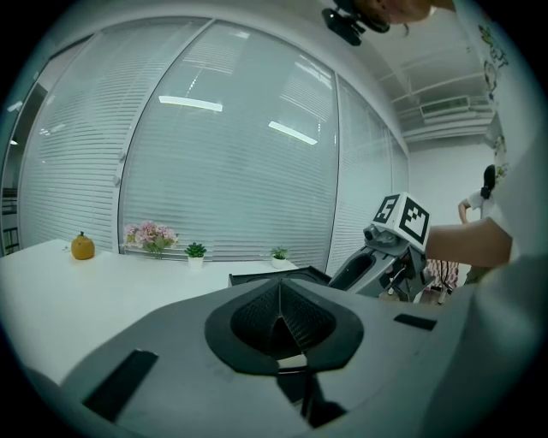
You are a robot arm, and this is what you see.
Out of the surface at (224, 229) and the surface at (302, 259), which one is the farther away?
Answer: The surface at (302, 259)
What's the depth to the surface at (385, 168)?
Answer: Approximately 114.8 centimetres
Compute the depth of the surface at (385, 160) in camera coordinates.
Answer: Approximately 115.2 centimetres
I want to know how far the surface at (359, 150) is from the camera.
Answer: Approximately 87.7 centimetres
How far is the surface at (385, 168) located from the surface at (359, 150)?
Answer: Approximately 62.9 centimetres
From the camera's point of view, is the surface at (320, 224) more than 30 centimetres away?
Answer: Yes
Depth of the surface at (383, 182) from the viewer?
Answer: Approximately 111.0 centimetres
